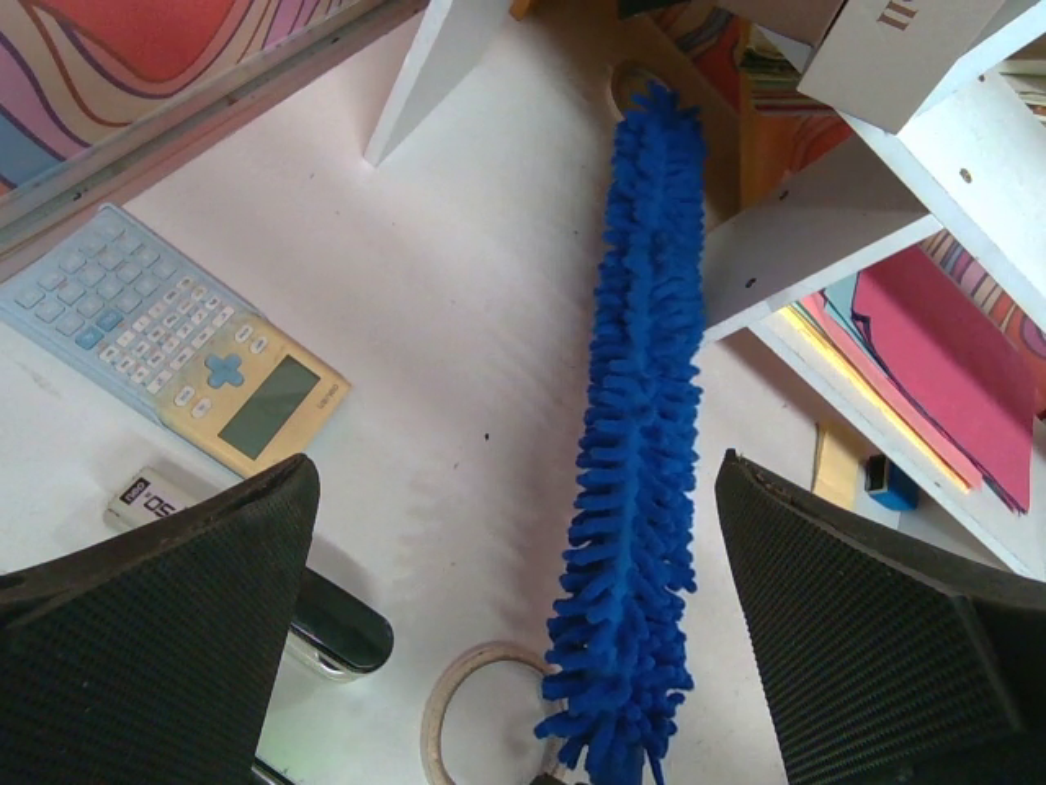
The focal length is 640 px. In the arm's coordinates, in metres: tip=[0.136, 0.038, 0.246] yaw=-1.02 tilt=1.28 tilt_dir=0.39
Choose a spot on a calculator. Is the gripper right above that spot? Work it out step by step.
Calculator: pixel (118, 303)
Spot straight below the gripper: (307, 564)
Error right in the image ≈ -0.112 m
Error up in the image ≈ 0.123 m
Image right, in the arm's axes = (cos(yaw), sin(yaw)) = (cos(-1.02), sin(-1.02)) = (0.523, -0.852)
Image up, in the arm's axes = (-sin(yaw), cos(yaw)) = (0.852, 0.523)
Move = error right × image right + error up × image up = -0.112 × (0.523, -0.852) + 0.123 × (0.852, 0.523) = (0.046, 0.160) m
New position = tip + move = (0.136, 0.038) + (0.046, 0.160) = (0.182, 0.198) m
Distance to move = √(0.046² + 0.160²) = 0.166 m
Lined up (within 0.02 m)? 0.166 ≥ 0.02, so no
